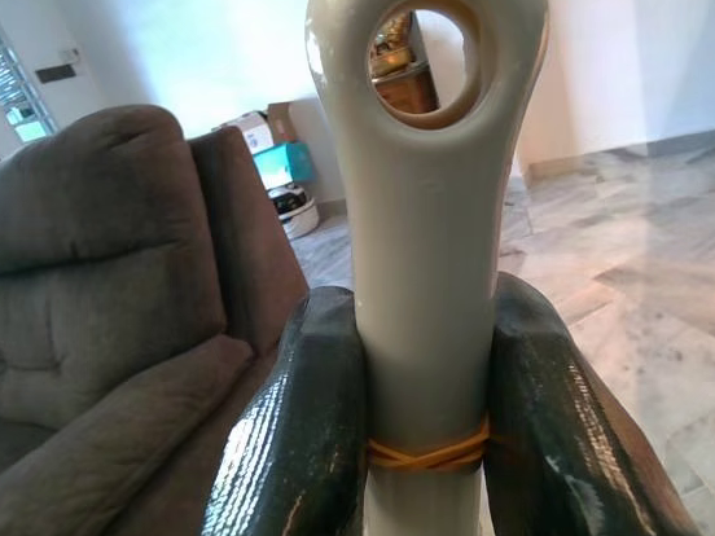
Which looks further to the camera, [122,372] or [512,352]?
[122,372]

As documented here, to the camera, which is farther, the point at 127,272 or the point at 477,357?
the point at 127,272

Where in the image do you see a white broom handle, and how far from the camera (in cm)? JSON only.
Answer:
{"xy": [422, 225], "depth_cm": 6.4}

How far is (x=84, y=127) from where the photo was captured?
2.815 ft

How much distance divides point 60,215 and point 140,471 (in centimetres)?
42.3

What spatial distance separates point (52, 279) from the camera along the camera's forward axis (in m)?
0.96

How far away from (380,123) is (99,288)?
91.7 centimetres

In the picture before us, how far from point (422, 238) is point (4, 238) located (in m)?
1.11

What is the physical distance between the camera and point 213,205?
911 mm

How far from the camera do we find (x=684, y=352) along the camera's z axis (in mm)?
1211

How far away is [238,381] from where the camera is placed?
0.87 meters

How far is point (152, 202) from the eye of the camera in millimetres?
832

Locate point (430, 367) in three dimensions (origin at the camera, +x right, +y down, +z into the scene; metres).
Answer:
(0.010, 0.014, 0.071)

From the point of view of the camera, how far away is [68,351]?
0.94 meters

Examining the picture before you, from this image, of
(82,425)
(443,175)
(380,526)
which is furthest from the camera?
(82,425)

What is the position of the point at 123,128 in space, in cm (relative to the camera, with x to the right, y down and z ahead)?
(-36.4, -21.7, 84.2)

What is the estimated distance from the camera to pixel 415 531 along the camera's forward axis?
8.7cm

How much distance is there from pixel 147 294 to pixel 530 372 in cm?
85.2
